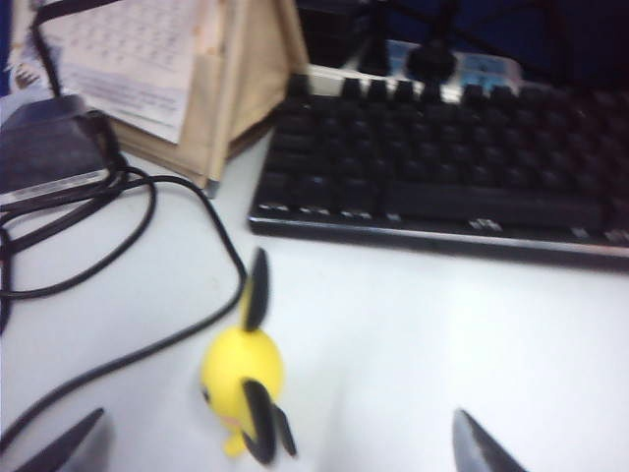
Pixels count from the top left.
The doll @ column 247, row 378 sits 0.14 m from the camera.
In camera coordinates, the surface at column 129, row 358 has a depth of 0.20 m.
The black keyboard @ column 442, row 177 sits 0.25 m from the camera.
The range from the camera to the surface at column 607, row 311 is 0.23 m.
